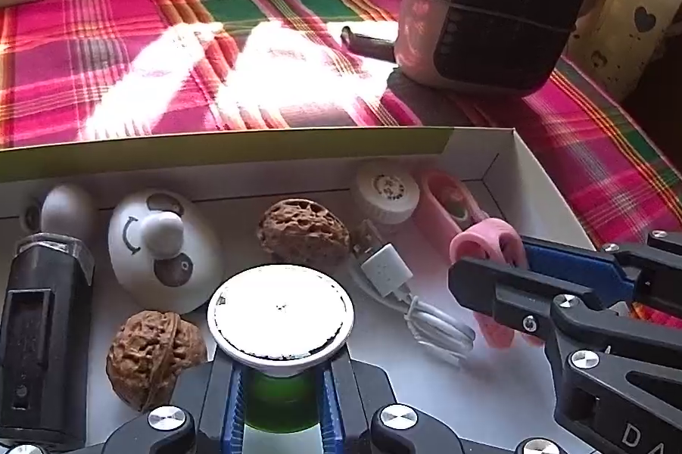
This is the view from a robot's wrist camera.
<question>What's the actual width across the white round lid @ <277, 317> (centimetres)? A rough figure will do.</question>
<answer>Somewhere near 3 cm.</answer>
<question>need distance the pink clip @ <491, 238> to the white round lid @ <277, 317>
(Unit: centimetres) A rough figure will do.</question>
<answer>Best guess: 9 cm.</answer>
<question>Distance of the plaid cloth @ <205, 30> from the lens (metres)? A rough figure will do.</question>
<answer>Close to 0.27 m.</answer>
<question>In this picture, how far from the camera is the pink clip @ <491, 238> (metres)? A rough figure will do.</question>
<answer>About 0.15 m.</answer>
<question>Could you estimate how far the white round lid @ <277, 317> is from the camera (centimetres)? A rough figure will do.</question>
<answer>10 cm or so.</answer>
